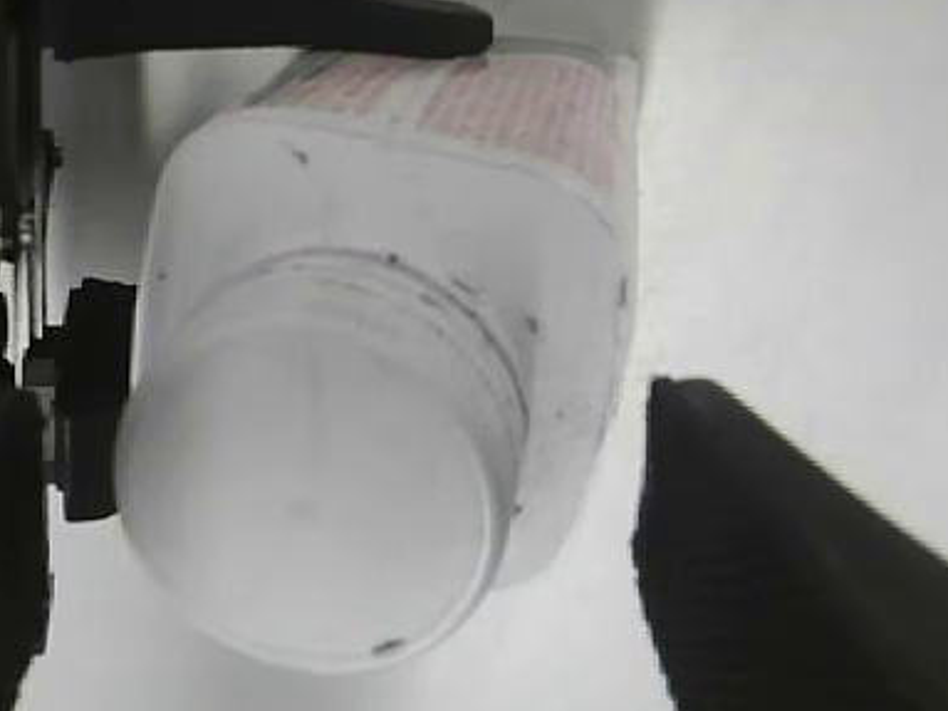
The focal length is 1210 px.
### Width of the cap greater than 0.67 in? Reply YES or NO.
YES

